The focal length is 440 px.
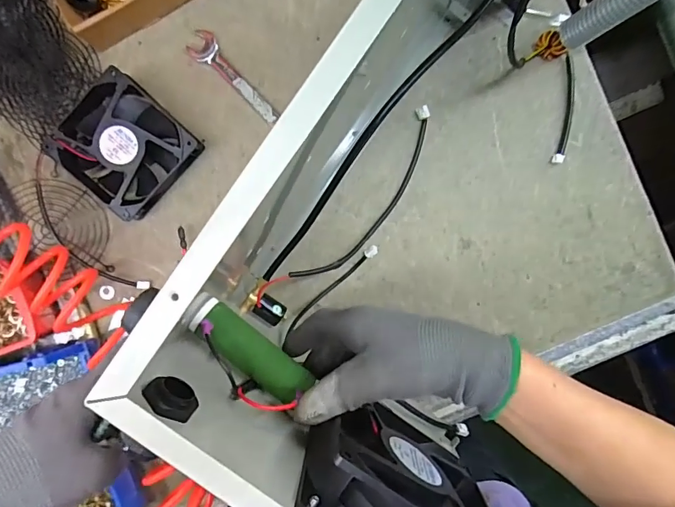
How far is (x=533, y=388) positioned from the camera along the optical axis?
265 mm

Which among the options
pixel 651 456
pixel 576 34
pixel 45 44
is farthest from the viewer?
pixel 45 44

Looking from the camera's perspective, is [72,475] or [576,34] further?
[576,34]

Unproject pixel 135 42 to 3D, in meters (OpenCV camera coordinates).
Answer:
(-0.234, -0.245, 0.507)

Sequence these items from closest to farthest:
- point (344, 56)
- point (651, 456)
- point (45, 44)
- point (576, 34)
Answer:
point (344, 56) → point (651, 456) → point (576, 34) → point (45, 44)

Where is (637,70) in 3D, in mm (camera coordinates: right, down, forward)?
(482, -294, 702)

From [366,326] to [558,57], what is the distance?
411 mm

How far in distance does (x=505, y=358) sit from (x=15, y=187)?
0.56m

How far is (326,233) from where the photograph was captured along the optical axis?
51.6cm

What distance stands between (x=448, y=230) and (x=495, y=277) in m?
0.08

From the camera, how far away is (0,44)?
1.631 ft

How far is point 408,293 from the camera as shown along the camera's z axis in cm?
52.2

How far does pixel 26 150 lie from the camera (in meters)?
0.51

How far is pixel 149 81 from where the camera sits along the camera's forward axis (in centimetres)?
51.5

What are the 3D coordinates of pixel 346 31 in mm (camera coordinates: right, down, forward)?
(4, -95, 187)

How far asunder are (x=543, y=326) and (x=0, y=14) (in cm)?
72.0

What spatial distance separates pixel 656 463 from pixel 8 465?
362 millimetres

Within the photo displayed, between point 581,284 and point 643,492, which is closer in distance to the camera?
point 643,492

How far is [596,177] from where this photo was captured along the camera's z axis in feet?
1.67

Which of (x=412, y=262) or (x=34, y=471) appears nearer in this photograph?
(x=34, y=471)

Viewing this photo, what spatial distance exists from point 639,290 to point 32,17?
762mm

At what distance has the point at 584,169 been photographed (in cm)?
50.6

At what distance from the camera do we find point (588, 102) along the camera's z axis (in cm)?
50.0
